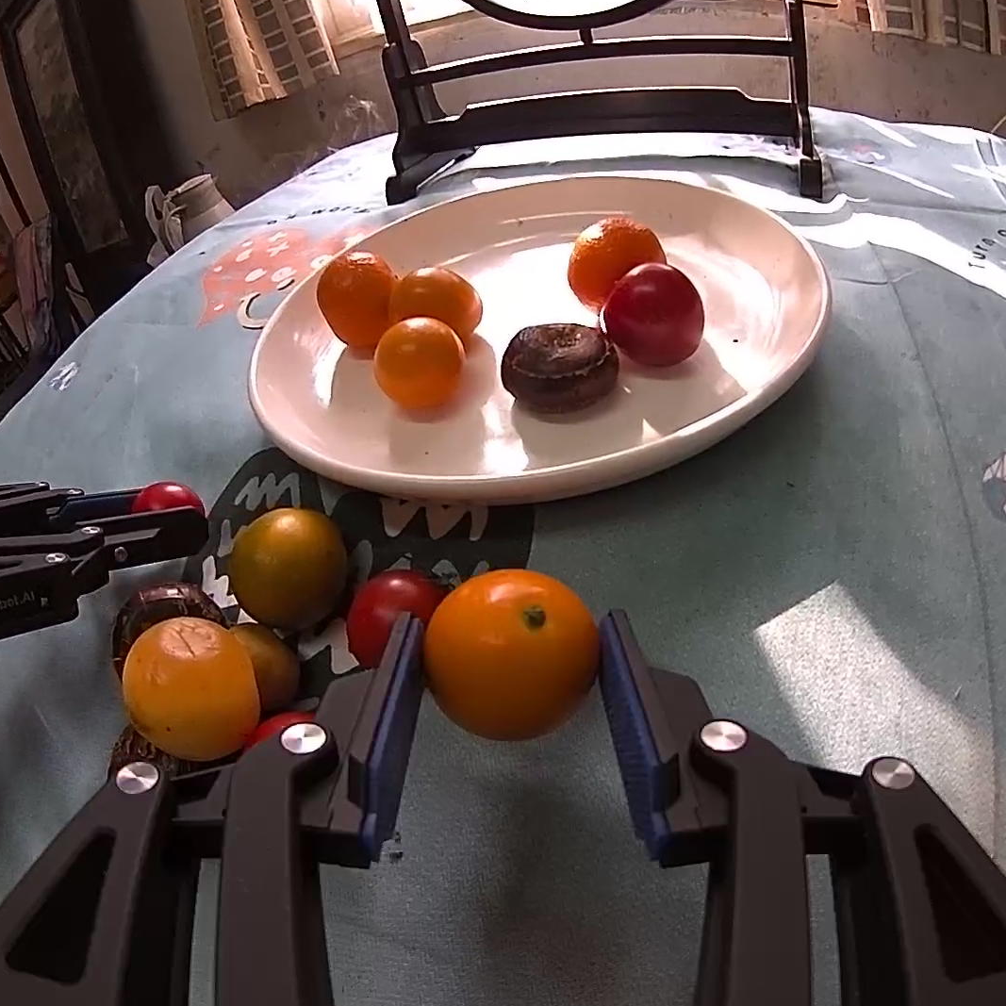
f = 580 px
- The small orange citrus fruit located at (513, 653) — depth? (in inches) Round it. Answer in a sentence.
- Looking through the camera, the small orange citrus fruit located at (513, 653) is about 4 in away.
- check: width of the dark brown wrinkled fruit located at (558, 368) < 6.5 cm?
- yep
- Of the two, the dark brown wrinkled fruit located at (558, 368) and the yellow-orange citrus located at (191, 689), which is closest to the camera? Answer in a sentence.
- Comparing the dark brown wrinkled fruit located at (558, 368) and the yellow-orange citrus located at (191, 689), the smaller distance from the camera belongs to the yellow-orange citrus.
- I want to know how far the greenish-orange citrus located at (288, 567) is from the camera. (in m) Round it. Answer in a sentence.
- From the viewpoint of this photo, the greenish-orange citrus located at (288, 567) is 0.16 m away.
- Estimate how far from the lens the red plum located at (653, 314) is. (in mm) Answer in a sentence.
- From where the picture was taken, the red plum located at (653, 314) is about 196 mm away.
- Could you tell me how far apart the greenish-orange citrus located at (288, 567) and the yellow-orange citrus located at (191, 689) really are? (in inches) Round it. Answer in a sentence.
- Measured point to point, the greenish-orange citrus located at (288, 567) and the yellow-orange citrus located at (191, 689) are 2 in apart.
